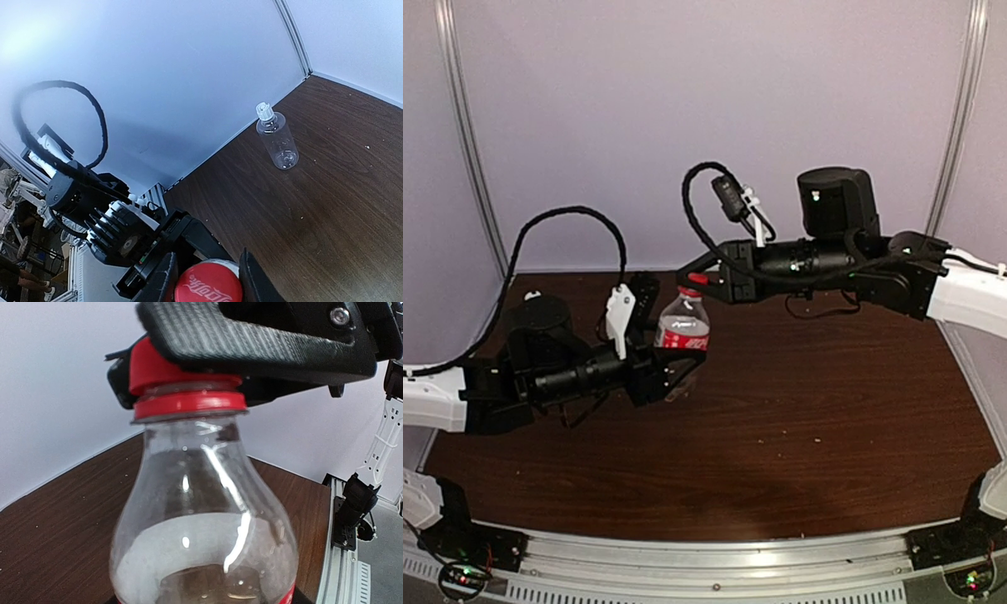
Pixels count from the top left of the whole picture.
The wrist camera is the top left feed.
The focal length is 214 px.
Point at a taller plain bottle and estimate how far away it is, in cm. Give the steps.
Position in the image: (278, 144)
Opposite edges: (262, 141), (289, 128)
Size in the image = sqrt((289 - 262)^2 + (141 - 128)^2) = 30 px
Actual size: about 6.7 cm
Distance = focal length * actual size / size in the image = 214 * 6.7 / 30 = 47.8 cm
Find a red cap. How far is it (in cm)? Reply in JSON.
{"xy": [207, 287], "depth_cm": 7.4}
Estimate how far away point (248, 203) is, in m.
0.51
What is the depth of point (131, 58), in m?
0.53
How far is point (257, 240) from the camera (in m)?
0.43
